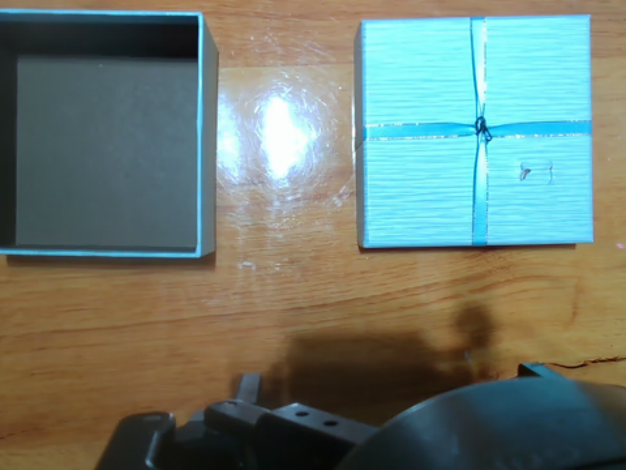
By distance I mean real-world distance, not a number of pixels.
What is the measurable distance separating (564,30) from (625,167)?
112mm

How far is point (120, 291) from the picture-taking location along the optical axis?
0.422 meters

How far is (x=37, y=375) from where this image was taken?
42.0cm

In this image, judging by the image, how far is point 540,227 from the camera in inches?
15.83

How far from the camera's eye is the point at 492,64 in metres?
0.396

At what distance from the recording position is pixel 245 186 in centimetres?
42.5

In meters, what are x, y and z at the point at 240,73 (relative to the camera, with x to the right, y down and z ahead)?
(-0.052, -0.116, 0.423)

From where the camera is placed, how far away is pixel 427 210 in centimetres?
39.9

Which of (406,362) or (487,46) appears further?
(406,362)

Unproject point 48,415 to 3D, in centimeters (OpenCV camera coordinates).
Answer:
(-19.2, 13.1, 42.1)

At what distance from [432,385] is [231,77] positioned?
0.266 meters

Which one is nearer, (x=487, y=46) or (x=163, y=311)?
(x=487, y=46)

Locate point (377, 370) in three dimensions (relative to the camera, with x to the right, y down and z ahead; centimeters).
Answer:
(4.7, 9.8, 43.1)

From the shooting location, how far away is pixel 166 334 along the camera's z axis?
1.391 feet

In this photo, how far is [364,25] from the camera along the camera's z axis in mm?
394

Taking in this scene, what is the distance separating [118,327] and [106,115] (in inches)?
6.01

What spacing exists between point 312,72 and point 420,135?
93mm

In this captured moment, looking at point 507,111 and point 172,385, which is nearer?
point 507,111

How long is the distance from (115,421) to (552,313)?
1.069ft

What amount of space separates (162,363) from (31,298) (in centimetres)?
10.6

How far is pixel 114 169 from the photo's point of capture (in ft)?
1.372
